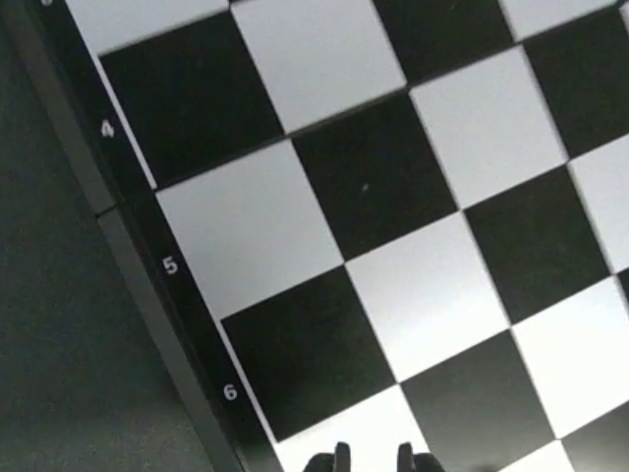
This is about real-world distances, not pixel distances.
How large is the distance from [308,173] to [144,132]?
0.037m

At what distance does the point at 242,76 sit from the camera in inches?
5.82

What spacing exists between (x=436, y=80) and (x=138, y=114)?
0.230 ft

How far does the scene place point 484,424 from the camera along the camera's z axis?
0.488ft

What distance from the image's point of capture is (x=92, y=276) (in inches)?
6.12

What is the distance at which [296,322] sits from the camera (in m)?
0.146

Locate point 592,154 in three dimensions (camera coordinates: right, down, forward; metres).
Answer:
(0.072, -0.021, 0.156)

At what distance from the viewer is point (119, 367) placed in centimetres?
15.5

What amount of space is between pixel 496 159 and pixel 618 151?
3.4 cm

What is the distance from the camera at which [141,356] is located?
155 mm

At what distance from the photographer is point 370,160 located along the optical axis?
150 mm

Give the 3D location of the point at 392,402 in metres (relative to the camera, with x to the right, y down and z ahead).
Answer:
(0.019, 0.040, 0.147)

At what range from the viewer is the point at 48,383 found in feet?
0.503

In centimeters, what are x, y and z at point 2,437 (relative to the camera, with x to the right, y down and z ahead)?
(-7.3, 4.8, 15.1)

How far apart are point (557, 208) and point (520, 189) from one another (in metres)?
0.011

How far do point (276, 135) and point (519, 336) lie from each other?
7.7 cm

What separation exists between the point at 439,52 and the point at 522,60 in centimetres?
2.2

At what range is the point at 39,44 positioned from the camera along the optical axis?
144 millimetres
